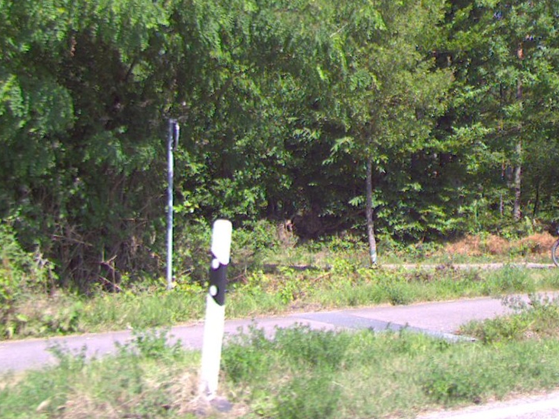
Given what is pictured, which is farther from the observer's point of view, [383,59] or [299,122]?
[299,122]

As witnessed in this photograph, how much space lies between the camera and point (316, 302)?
10627mm

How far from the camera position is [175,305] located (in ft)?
32.3

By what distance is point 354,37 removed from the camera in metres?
13.2

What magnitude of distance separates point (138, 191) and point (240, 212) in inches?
339

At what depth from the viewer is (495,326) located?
321 inches

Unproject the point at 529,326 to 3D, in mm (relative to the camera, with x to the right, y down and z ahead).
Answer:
(2748, 1232, 8302)

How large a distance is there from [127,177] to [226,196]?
27.5 ft

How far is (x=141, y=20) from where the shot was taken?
27.4 feet

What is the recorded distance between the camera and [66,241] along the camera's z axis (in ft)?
38.1

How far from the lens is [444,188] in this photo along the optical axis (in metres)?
20.3

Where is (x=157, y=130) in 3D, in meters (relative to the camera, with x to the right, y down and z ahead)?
(-1.88, -1.20, 12.23)

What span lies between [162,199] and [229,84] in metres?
3.70

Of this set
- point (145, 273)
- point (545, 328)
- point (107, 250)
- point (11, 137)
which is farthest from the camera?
point (107, 250)

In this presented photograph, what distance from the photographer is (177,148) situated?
1172 cm

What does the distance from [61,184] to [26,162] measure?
37.1 inches

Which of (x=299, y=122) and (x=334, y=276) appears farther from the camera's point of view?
(x=299, y=122)

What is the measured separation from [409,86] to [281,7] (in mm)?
2991

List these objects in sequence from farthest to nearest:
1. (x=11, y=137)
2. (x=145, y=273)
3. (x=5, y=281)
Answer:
(x=145, y=273) → (x=11, y=137) → (x=5, y=281)

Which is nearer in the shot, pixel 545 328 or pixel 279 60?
pixel 545 328

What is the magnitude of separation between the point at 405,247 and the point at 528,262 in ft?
14.6

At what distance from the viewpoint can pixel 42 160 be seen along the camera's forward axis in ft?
33.8

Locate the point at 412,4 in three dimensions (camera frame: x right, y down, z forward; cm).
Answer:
(230, -339, 1298)
